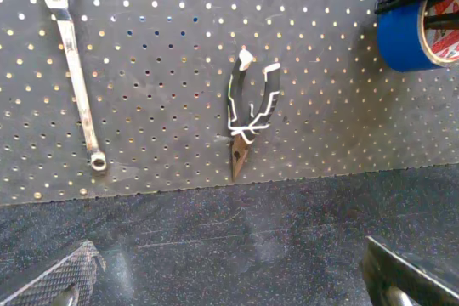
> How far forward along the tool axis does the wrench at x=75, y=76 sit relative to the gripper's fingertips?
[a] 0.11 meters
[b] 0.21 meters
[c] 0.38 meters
b
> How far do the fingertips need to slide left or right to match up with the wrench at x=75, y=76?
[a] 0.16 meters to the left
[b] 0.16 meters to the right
a
